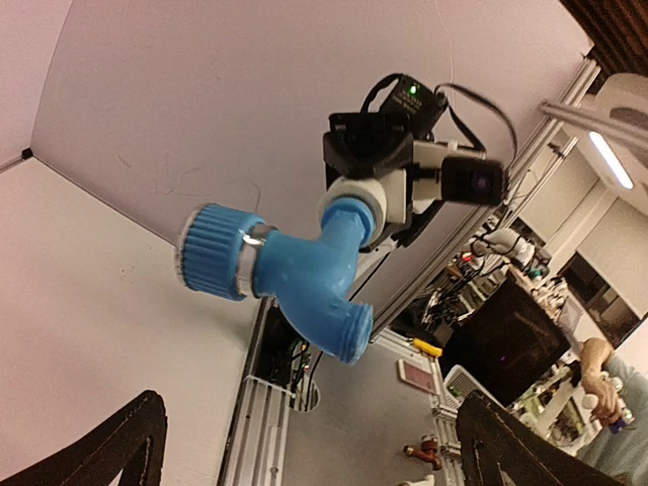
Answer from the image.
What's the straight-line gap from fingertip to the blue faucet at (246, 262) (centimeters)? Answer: 6.5
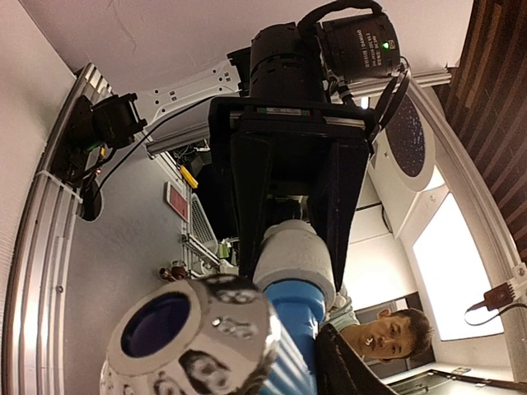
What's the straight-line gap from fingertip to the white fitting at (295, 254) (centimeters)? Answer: 3.7
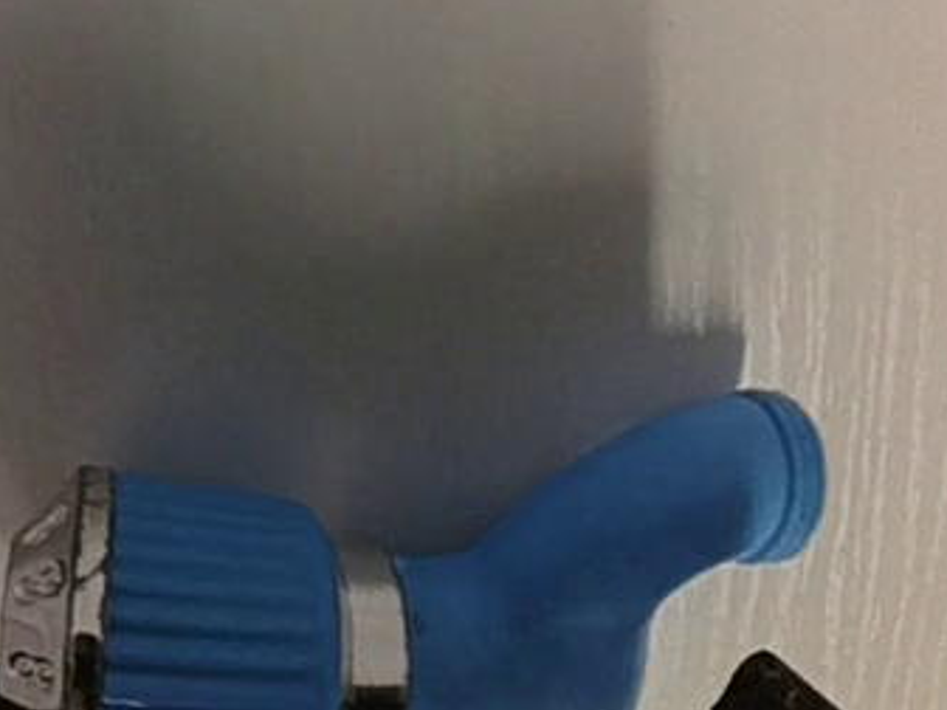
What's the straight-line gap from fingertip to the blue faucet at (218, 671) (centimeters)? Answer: 2.6
